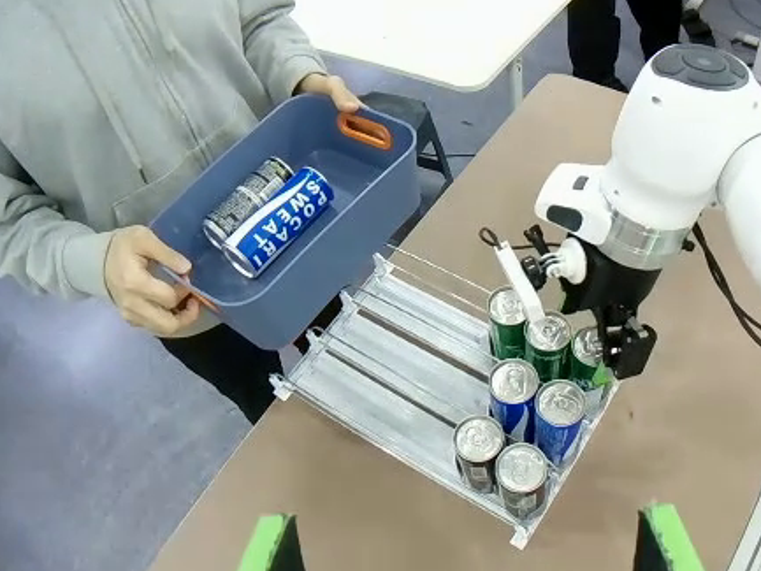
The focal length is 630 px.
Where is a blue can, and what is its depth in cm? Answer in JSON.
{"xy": [304, 197], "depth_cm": 67.5}
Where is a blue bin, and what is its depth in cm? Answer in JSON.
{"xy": [364, 153], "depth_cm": 75.9}
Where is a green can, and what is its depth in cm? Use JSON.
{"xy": [543, 354], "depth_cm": 66.7}
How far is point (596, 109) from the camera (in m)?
1.06
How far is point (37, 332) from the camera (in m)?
2.02
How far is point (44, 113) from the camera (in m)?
0.53
